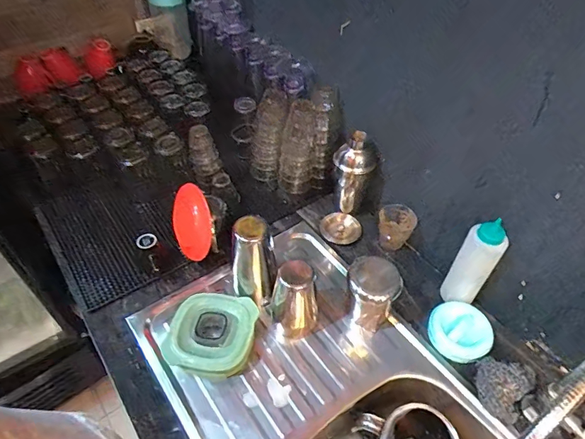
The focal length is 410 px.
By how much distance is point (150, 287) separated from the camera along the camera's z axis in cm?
78.5

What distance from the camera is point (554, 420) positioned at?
36.5cm

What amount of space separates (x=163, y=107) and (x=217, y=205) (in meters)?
0.342

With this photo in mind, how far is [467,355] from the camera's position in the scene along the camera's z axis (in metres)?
0.685

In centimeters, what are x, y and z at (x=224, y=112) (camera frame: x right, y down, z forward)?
(-16.0, -25.5, 98.3)

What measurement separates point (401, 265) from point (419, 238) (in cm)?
7.5

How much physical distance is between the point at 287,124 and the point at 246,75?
0.325m

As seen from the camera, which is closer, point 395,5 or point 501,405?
point 501,405

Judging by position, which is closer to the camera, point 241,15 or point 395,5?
point 395,5

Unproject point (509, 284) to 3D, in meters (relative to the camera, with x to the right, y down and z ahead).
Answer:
(0.373, 0.111, 0.712)

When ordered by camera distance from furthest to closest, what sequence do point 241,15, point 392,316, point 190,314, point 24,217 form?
point 24,217 > point 241,15 > point 392,316 > point 190,314

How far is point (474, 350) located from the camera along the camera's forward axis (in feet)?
2.245

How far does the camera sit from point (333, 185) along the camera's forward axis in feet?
3.155

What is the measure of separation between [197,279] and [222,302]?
0.334 ft

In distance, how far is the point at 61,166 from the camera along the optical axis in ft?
3.168

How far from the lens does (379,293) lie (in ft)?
2.144

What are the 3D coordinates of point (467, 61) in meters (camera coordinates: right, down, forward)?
(0.281, -0.254, 0.664)

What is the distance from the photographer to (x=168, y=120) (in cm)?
101.4

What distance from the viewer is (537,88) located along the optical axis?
546 millimetres

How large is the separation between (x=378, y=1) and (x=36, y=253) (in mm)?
1110

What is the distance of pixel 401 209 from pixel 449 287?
18.8cm

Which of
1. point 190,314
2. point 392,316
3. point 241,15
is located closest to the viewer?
point 190,314
